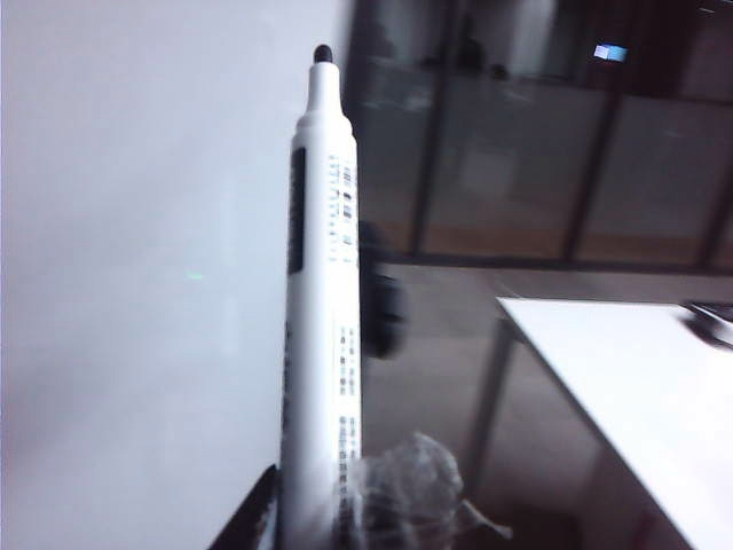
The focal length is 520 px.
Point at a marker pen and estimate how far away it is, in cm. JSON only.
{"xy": [322, 407], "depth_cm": 9.2}
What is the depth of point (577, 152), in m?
3.225
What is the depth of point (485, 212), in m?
3.305
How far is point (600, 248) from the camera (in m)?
3.512
